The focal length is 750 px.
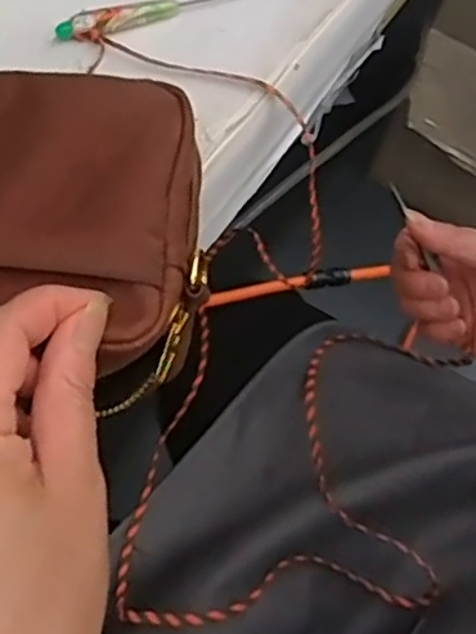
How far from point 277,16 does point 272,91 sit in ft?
0.21

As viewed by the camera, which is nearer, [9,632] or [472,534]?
[9,632]

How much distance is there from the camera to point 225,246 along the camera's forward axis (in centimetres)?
58.9

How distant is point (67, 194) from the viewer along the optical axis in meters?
0.28

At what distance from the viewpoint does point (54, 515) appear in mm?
230

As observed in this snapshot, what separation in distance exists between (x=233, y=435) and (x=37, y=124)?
29.0 centimetres

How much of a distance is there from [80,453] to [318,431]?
0.26m

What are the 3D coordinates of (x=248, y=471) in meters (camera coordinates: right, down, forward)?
(0.007, 0.093, 0.519)

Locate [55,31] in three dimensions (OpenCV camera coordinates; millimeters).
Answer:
(-100, -156, 387)

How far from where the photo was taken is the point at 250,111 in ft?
1.25

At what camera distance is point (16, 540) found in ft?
0.73

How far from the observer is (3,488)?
0.22 metres

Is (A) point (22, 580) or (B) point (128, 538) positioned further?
(B) point (128, 538)

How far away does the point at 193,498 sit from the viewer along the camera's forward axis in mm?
509

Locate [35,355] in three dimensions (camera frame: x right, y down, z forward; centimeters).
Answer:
(-6.9, 1.1, 26.4)

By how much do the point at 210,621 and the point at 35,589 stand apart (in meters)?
0.22

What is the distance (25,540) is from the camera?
22.3 centimetres

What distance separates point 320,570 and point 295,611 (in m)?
0.03

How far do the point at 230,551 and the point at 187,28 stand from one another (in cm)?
29.8

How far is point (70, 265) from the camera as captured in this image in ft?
0.92
